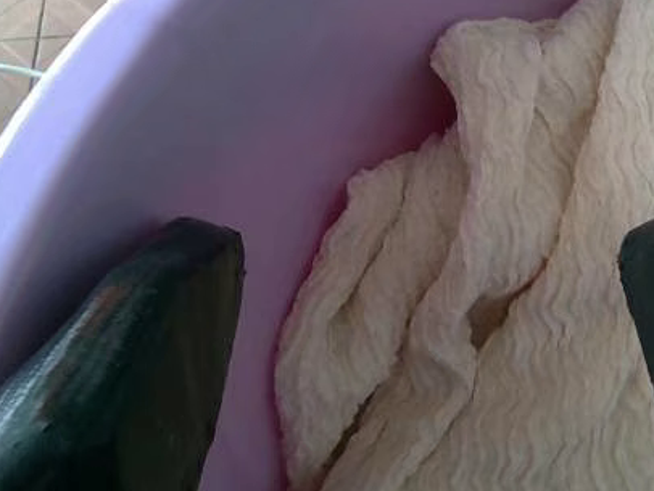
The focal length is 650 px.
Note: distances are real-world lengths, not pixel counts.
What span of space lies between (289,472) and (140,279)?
0.065m

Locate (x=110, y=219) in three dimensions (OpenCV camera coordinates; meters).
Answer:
(-0.027, -0.003, 0.085)

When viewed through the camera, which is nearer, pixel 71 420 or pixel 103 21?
pixel 71 420

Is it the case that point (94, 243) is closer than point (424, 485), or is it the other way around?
point (94, 243)

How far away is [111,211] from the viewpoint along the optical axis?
0.085 meters

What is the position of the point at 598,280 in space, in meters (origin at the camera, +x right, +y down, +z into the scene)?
(0.050, 0.007, 0.116)

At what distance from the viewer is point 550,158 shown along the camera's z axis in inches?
4.64

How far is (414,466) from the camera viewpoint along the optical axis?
11.5cm

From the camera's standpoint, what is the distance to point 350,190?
0.454ft

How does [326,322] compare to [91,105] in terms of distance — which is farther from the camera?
[326,322]

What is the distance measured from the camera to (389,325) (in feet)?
0.433

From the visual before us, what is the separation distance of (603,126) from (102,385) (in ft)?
0.317

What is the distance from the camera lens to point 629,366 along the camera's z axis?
0.104 metres

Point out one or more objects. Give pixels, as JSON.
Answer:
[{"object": "cream cloth", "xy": [580, 306]}]

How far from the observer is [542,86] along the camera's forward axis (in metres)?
0.123

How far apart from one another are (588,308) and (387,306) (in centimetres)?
4.6

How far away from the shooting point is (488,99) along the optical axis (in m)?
0.123

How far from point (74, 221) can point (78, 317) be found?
1.4cm
